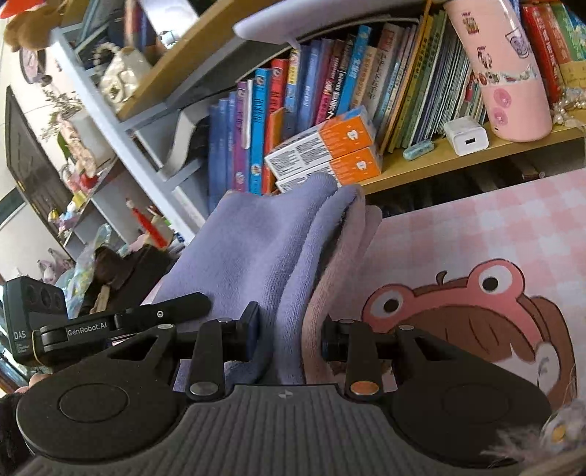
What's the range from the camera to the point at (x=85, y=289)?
Maybe 21.6 in.

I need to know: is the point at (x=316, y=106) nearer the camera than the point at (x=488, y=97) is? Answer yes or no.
No.

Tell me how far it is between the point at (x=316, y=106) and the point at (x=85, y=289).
Looks like 25.8 in.

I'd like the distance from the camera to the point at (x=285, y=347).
Roughly 4.3 in from the viewpoint.

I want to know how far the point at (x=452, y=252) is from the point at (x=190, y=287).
8.8 in

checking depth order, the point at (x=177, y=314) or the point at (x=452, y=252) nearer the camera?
The point at (x=177, y=314), it seems.

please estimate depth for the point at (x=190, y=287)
Maybe 7.6 in.

